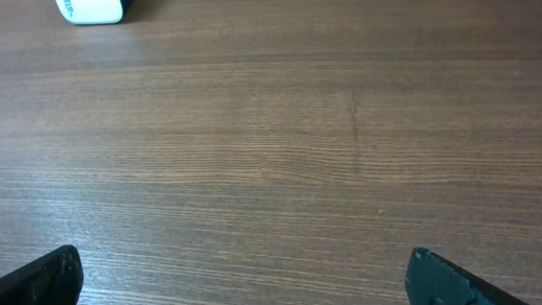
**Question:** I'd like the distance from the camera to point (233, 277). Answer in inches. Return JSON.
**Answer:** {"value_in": 8.6}

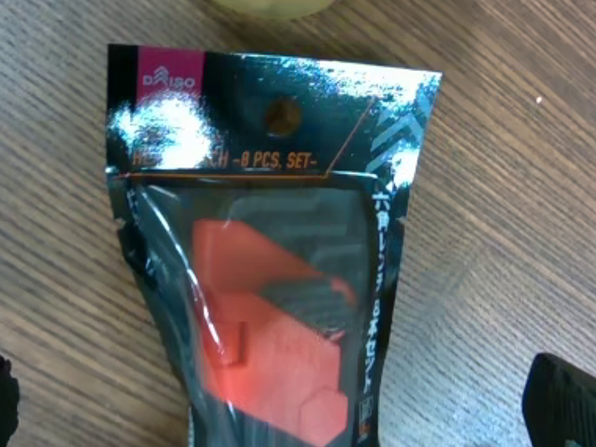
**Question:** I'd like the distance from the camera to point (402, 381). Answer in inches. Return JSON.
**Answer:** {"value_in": 5.9}

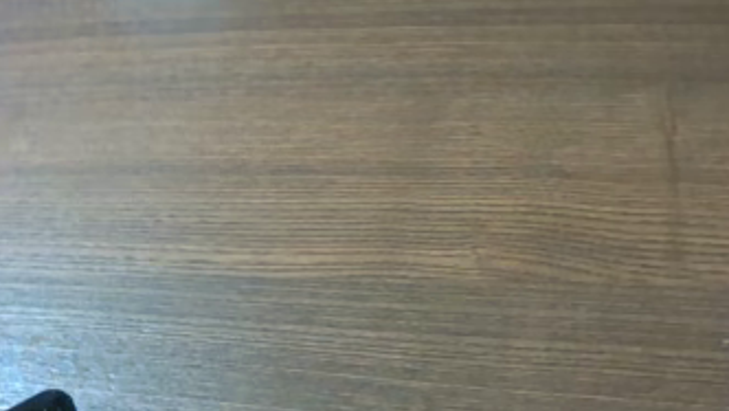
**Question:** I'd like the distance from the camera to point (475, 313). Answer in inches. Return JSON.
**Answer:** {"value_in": 9.9}

